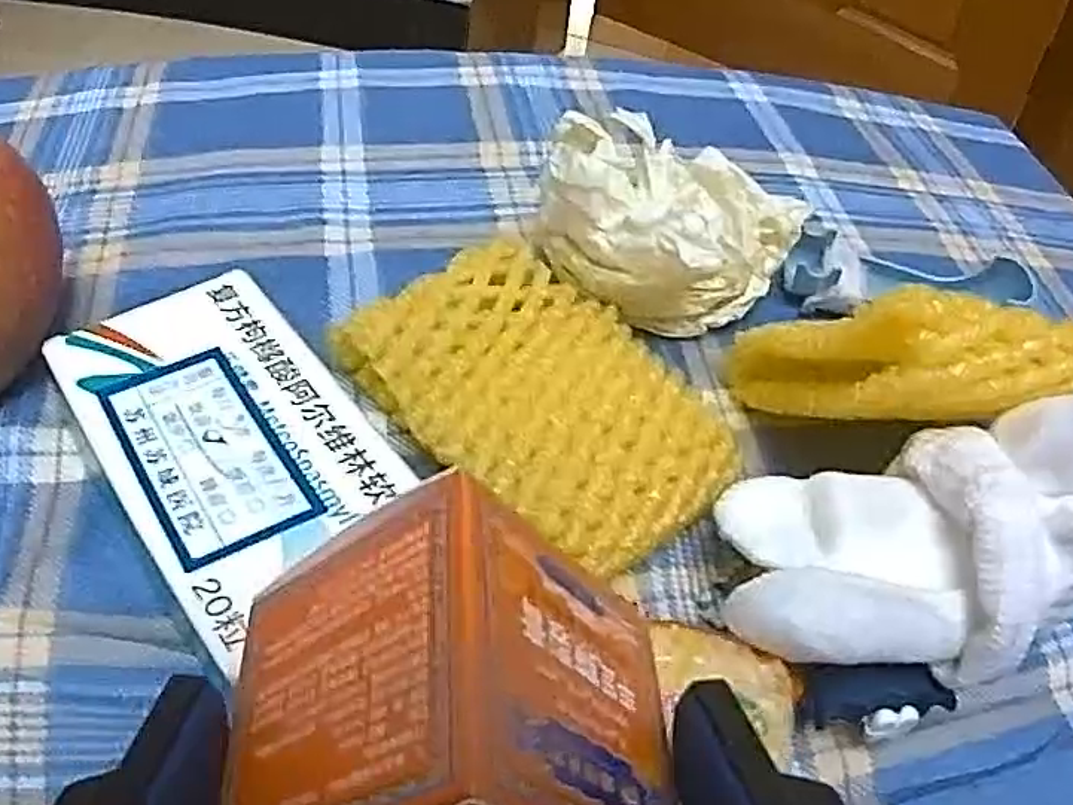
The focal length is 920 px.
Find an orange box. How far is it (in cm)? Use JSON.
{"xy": [450, 753], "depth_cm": 8.8}
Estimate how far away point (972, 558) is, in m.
0.136
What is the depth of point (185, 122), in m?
0.268
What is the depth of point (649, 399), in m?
0.190
